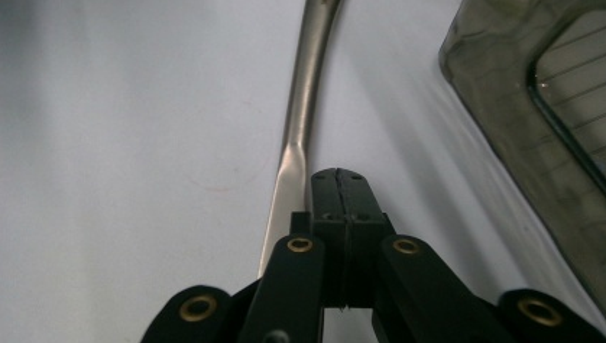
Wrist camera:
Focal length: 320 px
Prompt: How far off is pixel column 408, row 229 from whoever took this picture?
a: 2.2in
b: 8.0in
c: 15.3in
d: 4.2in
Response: d

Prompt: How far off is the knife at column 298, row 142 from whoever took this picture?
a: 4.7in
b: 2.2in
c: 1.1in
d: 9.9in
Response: a

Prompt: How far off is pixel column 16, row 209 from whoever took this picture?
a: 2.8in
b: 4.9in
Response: b

